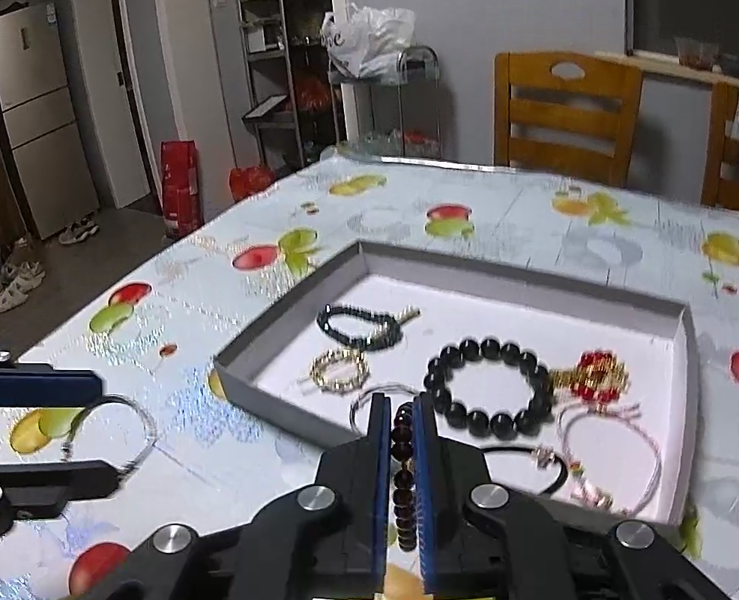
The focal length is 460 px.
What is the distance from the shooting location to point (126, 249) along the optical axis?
7.987ft

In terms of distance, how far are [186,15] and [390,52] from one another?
1556 mm

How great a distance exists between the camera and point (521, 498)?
0.078 m

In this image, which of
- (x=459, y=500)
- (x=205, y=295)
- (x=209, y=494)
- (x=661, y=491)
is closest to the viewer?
(x=459, y=500)

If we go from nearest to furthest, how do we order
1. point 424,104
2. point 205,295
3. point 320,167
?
point 205,295
point 320,167
point 424,104

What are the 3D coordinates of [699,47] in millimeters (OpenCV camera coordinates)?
(877, -686, 865)

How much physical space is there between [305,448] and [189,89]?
8.039 feet

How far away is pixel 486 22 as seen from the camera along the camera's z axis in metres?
1.158

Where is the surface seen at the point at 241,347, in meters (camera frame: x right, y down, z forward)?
(-0.092, 0.034, 0.324)

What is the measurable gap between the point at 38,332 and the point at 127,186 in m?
1.700

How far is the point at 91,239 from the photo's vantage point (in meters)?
2.662

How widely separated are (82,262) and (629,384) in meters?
2.848

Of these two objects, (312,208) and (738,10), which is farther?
(738,10)

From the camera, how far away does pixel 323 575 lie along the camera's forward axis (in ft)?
0.219

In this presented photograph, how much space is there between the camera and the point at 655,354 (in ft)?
0.973

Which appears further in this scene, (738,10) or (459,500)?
(738,10)

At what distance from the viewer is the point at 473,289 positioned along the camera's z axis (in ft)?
1.258

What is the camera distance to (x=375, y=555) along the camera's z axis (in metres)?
0.070

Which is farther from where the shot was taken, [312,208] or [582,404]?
[312,208]

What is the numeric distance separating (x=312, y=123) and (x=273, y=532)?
270.3cm

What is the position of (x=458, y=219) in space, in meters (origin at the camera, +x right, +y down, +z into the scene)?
(0.103, -0.094, 0.526)

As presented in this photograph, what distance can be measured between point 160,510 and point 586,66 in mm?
1256

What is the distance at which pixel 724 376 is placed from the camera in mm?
270
